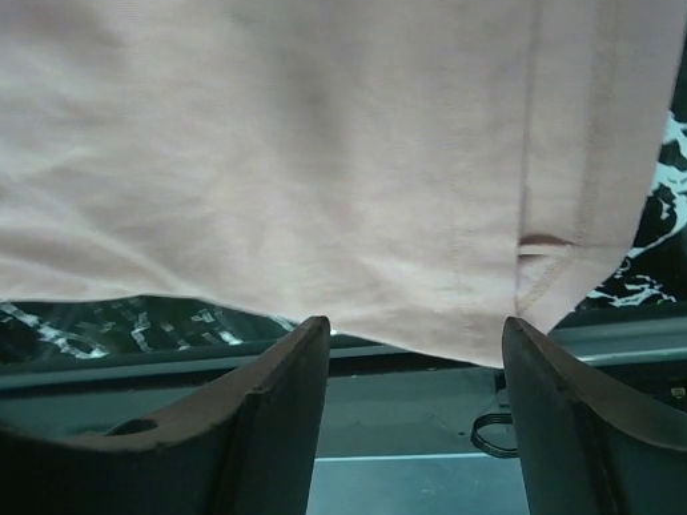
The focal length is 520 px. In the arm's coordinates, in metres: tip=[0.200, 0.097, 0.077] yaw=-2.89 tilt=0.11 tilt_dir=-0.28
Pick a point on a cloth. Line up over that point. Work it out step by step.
Cloth: pixel (386, 136)
Spot straight below the gripper: (433, 169)
Offset right in the image ~ -0.018 m
Offset up in the image ~ 0.015 m
Image right, in the arm's axes = (cos(yaw), sin(yaw)) = (cos(-2.89), sin(-2.89)) = (-0.969, -0.249)
Image up, in the arm's axes = (-sin(yaw), cos(yaw)) = (0.249, -0.969)
Move = offset right * image right + offset up * image up = -0.018 * (-0.969, -0.249) + 0.015 * (0.249, -0.969) = (0.021, -0.010) m
Goal = tip + move = (0.200, 0.097) + (0.021, -0.010) = (0.221, 0.087) m
Length of the move = sqrt(0.021**2 + (-0.010)**2) = 0.023 m
Lined up before the move (within 0.02 m)? 0.023 >= 0.02, so no
